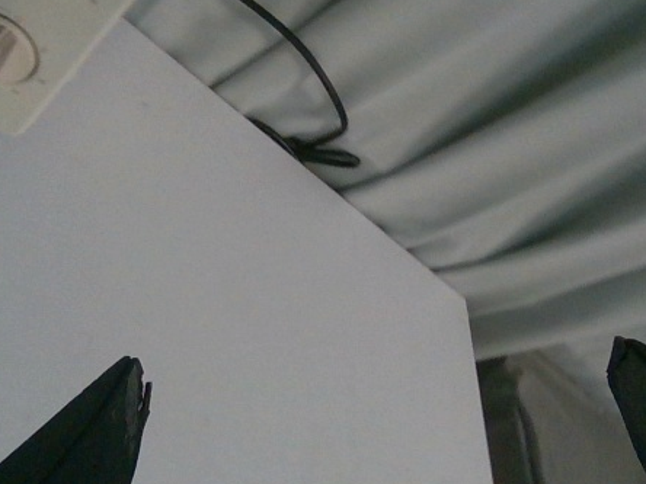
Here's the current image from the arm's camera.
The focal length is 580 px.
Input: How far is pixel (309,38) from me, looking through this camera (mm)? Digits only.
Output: 474
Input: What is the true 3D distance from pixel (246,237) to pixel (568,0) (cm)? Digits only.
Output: 30.6
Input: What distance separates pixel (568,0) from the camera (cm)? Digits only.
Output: 43.1
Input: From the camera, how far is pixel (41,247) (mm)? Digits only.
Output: 331
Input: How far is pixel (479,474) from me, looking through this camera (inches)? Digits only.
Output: 23.8
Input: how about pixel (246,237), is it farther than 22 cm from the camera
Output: Yes
